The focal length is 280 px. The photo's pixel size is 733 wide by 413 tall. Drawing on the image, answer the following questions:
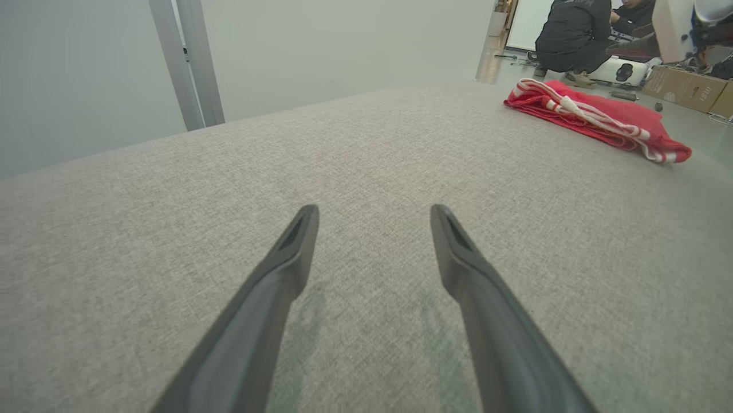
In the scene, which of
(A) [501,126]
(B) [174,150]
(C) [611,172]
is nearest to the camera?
(B) [174,150]

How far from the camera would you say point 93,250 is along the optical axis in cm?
12.7

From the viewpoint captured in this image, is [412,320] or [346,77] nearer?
[412,320]

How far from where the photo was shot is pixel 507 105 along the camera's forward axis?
375 millimetres

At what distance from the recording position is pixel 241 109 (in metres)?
0.595

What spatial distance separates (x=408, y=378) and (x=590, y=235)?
5.94 inches

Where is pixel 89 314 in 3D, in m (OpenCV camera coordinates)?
(-0.107, 0.046, 0.103)

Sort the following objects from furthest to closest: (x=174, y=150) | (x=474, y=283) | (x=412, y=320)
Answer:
(x=174, y=150)
(x=412, y=320)
(x=474, y=283)

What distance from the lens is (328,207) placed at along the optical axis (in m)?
0.167

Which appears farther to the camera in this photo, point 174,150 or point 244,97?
point 244,97

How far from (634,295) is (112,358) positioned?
0.762ft

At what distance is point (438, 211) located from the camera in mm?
99

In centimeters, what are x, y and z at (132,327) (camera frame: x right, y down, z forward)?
(-8.7, 4.9, 10.0)

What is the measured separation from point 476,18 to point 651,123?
86.8cm

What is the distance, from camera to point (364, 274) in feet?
0.425

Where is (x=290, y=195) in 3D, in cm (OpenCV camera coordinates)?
(-4.7, -0.1, 17.3)

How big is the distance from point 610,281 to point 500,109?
0.898 feet

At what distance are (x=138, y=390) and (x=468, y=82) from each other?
0.578 m

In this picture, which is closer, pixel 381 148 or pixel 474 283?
pixel 474 283

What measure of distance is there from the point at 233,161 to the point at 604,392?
9.29 inches

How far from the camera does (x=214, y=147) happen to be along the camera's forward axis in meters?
0.223

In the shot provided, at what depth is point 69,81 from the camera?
383 mm

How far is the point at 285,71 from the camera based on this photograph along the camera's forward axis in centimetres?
62.4
